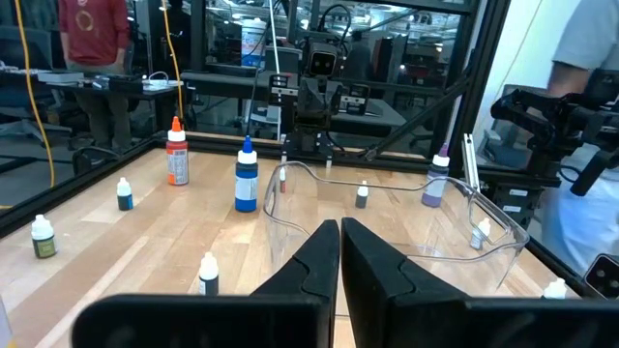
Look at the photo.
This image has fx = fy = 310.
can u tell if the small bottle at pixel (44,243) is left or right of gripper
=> left
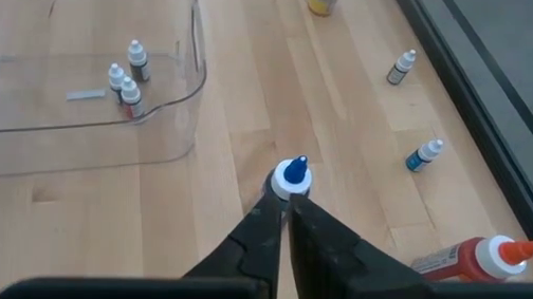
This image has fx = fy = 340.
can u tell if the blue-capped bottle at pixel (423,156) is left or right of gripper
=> right
